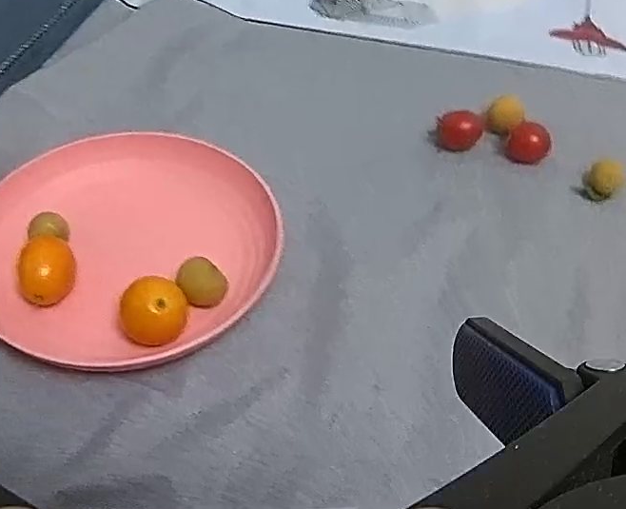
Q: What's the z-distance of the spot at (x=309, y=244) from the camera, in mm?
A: roughly 454 millimetres
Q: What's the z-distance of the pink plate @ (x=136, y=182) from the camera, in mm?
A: roughly 476 millimetres
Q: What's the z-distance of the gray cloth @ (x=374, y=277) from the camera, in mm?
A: roughly 433 millimetres
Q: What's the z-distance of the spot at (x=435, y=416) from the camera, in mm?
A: roughly 366 millimetres
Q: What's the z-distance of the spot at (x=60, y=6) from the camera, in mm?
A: roughly 603 millimetres
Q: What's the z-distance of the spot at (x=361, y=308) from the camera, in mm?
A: roughly 415 millimetres
